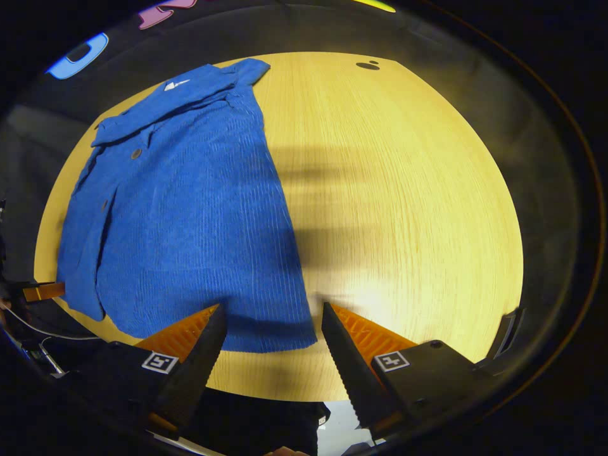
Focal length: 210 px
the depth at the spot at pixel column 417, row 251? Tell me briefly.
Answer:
Along the camera's viewing axis, the spot at pixel column 417, row 251 is 6.5 in out.
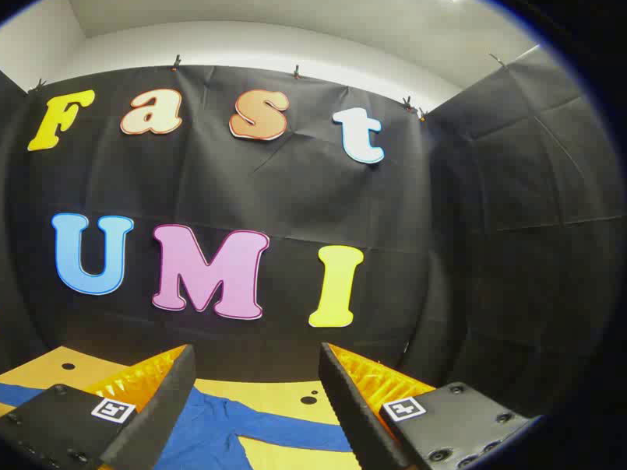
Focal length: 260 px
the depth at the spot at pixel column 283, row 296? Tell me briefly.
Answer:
Along the camera's viewing axis, the spot at pixel column 283, row 296 is 29.8 in out.
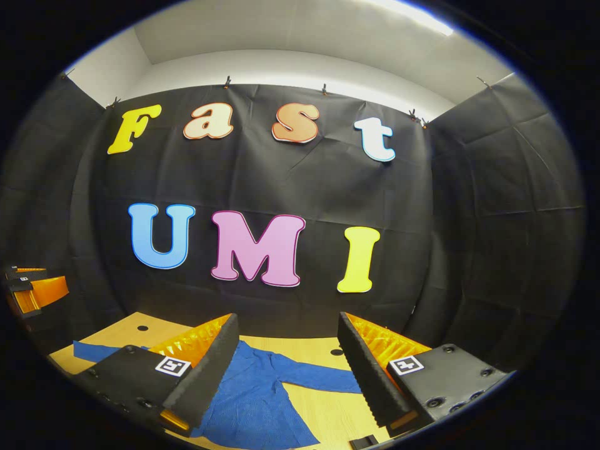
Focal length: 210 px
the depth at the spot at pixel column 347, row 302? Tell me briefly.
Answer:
Along the camera's viewing axis, the spot at pixel column 347, row 302 is 31.2 in out.
